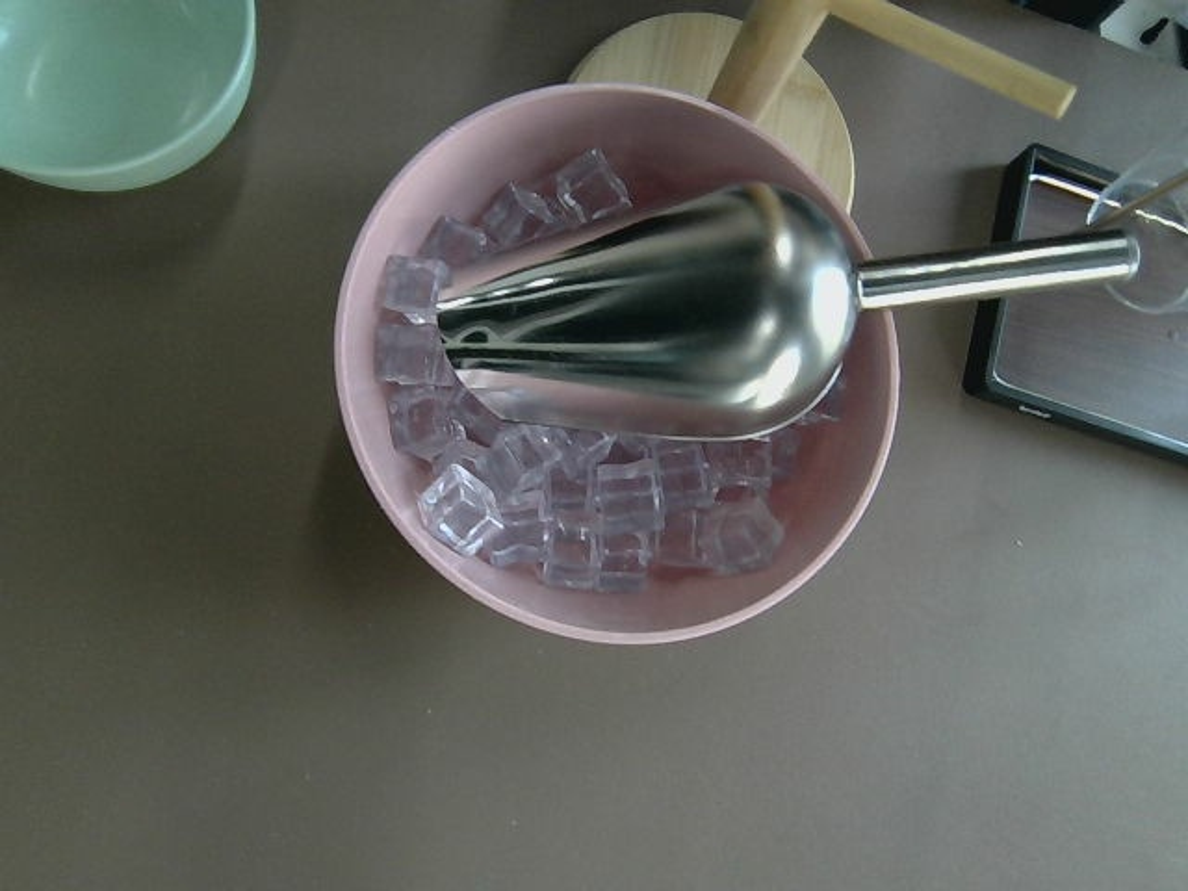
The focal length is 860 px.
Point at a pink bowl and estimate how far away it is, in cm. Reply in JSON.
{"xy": [674, 147], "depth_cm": 33.8}
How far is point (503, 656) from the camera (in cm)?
36.9
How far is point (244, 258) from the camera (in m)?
0.379
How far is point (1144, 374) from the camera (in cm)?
43.3
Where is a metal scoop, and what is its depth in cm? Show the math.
Position in the image: (698, 320)
Endpoints: (755, 183), (819, 397)
Apparent size = sqrt((819 - 755)^2 + (397 - 183)^2) = 223 px
Real size: about 7.9 cm
Depth = focal length * real size / apparent size = 860 * 7.9 / 223 = 30.5 cm
